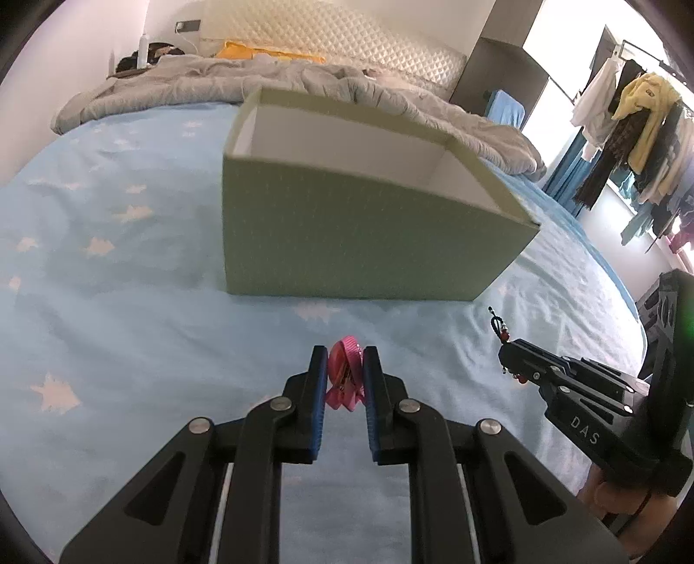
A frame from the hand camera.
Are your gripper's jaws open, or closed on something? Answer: Closed on a small pink item.
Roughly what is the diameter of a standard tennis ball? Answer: A standard tennis ball is about 6.7 cm in diameter.
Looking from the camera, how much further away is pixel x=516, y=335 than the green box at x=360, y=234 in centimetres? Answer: It's 8.7 cm deeper.
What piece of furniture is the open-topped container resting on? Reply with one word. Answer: Bed
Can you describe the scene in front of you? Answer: I'm looking across a bed with a light blue, star-patterned sheet, with a crumpled greyish-beige blanket and a pale quilted headboard at the far end. Clothes hang on a rack to the right, and a second black device marked DAS is being held by a hand nearby.
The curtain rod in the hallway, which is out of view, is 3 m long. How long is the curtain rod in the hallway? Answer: The curtain rod in the hallway is 3 m long.
